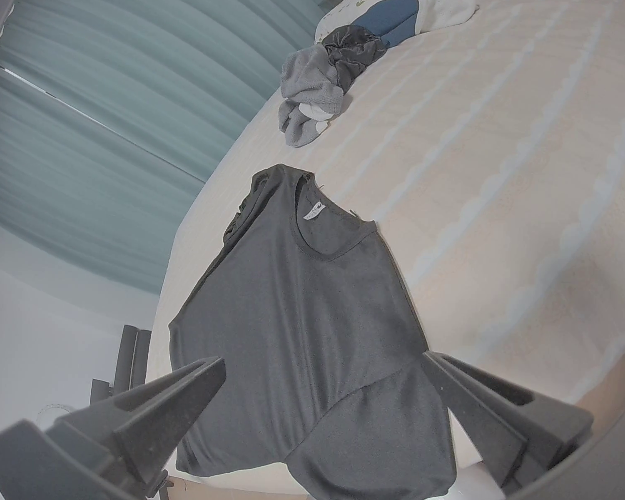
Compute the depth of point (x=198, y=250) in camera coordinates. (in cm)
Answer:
Roughly 71.1cm from the viewpoint.
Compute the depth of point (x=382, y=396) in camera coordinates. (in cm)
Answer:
Roughly 14.1cm from the viewpoint.
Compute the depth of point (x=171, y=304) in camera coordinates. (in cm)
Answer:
Roughly 77.2cm from the viewpoint.
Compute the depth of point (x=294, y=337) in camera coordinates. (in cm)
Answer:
Roughly 23.3cm from the viewpoint.
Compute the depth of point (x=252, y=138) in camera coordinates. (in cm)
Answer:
Roughly 85.8cm from the viewpoint.
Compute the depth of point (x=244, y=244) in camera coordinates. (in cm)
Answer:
Roughly 42.0cm from the viewpoint.
